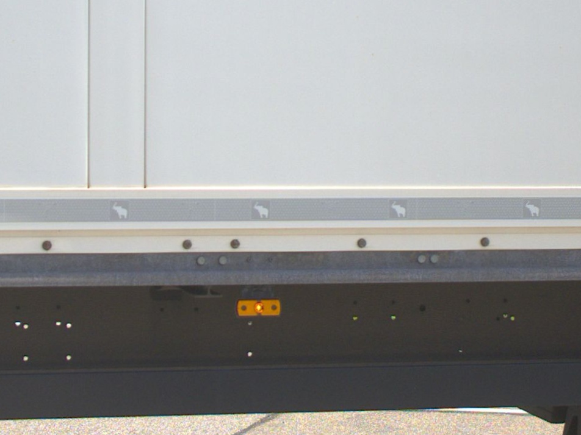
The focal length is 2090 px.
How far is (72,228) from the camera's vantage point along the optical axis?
15.1 feet

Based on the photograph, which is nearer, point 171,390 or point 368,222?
point 368,222

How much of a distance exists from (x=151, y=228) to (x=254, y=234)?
9.7 inches

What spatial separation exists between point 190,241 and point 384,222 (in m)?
0.45

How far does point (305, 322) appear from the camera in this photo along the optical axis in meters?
4.83

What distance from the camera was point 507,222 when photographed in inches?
190

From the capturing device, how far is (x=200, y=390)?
7.20 metres

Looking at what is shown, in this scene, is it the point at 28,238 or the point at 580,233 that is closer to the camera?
the point at 28,238

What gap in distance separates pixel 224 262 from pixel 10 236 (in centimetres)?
64

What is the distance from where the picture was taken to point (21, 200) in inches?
194

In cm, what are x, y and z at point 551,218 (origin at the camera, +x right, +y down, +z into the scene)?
(62, 0, 496)

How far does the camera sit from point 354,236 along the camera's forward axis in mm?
4752

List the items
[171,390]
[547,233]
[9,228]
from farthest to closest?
[171,390]
[547,233]
[9,228]

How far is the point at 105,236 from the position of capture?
15.2 ft

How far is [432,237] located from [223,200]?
529 mm

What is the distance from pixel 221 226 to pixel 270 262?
0.36m

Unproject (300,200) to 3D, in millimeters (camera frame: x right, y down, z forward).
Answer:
(24, -41, 5063)

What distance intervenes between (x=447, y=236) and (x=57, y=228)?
0.89 m

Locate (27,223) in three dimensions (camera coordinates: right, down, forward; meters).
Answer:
(-0.58, 0.01, 4.62)

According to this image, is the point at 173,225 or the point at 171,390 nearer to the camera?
the point at 173,225

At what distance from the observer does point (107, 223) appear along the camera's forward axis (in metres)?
4.65

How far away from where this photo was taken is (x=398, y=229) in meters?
4.79

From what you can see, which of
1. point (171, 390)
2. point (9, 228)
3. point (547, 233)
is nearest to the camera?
point (9, 228)
